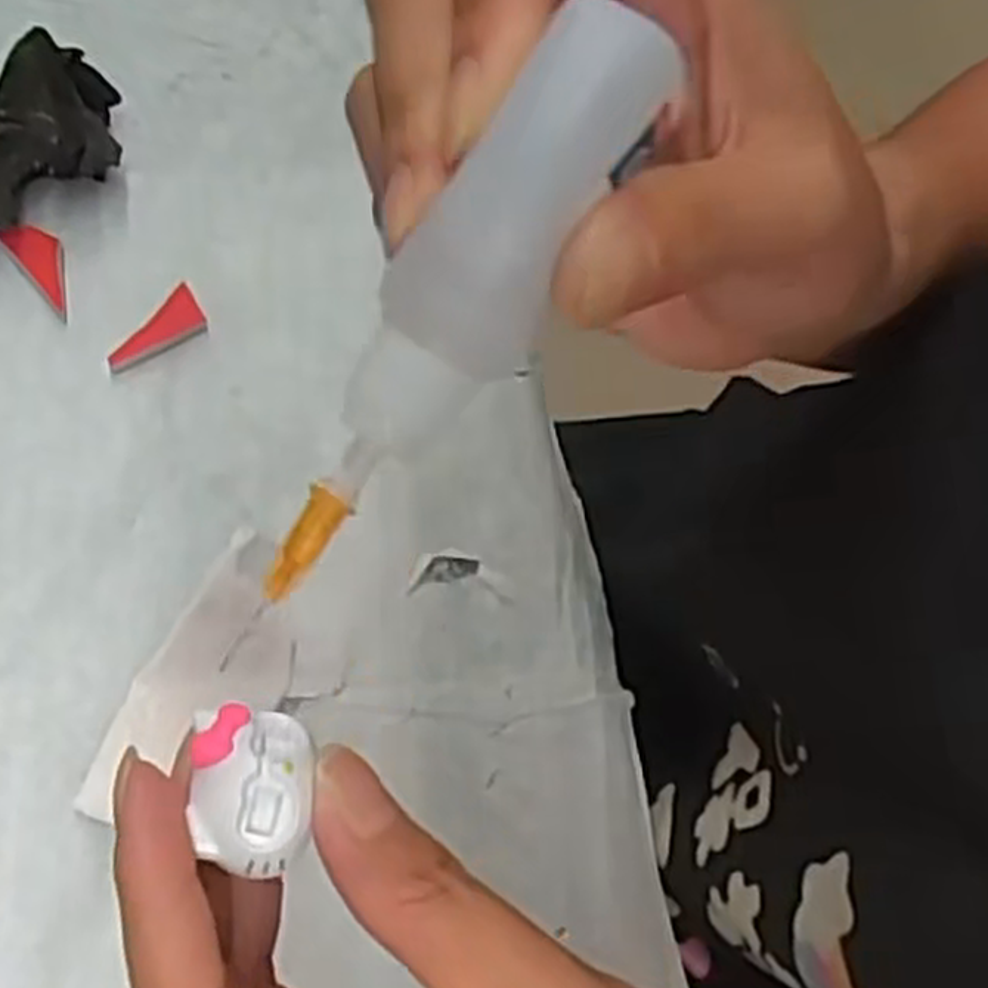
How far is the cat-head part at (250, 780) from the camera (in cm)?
18.6
